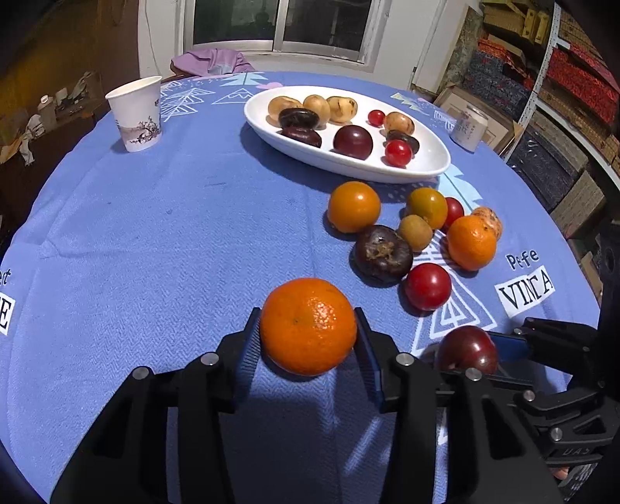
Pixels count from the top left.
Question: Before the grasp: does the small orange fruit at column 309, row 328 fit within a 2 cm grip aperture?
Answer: No

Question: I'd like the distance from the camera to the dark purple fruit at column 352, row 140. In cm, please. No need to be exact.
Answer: Approx. 20 cm

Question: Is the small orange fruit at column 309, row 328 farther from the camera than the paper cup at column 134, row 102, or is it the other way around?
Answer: The paper cup

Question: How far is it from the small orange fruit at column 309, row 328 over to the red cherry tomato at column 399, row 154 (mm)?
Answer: Approx. 210 mm

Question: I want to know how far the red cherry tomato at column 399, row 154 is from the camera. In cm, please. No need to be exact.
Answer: Approx. 22 cm

